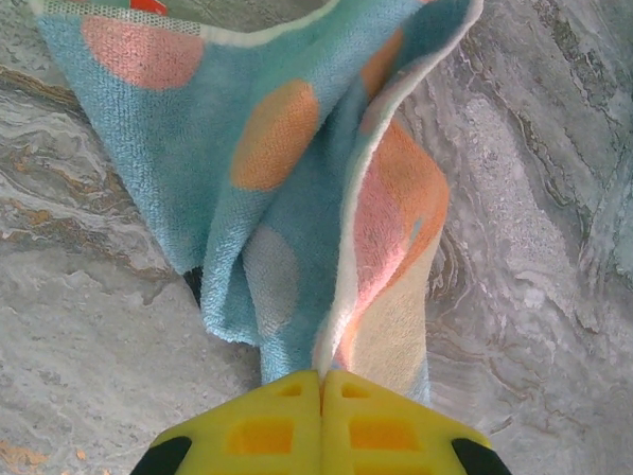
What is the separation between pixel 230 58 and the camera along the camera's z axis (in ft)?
0.574

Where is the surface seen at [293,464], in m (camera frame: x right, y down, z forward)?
(-0.003, 0.032, 0.057)

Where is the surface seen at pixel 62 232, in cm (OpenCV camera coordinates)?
(-9.8, -0.2, 15.8)

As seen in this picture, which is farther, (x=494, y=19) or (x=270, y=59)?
(x=494, y=19)

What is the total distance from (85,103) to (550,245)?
31.3 cm

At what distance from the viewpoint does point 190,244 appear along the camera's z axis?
17.3 centimetres

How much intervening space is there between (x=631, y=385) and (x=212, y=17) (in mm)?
443

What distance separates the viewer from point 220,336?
0.178 meters

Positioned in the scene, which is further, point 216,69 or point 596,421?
point 596,421

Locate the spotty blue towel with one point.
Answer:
[289, 196]

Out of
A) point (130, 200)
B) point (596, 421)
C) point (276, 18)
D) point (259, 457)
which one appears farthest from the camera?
point (596, 421)

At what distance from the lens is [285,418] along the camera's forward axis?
0.231 ft

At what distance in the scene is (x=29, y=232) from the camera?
0.153 metres

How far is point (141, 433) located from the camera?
0.561ft

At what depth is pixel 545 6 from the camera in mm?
312

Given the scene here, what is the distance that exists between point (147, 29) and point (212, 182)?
0.062m

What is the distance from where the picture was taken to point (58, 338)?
0.516 feet

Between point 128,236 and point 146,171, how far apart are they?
28mm
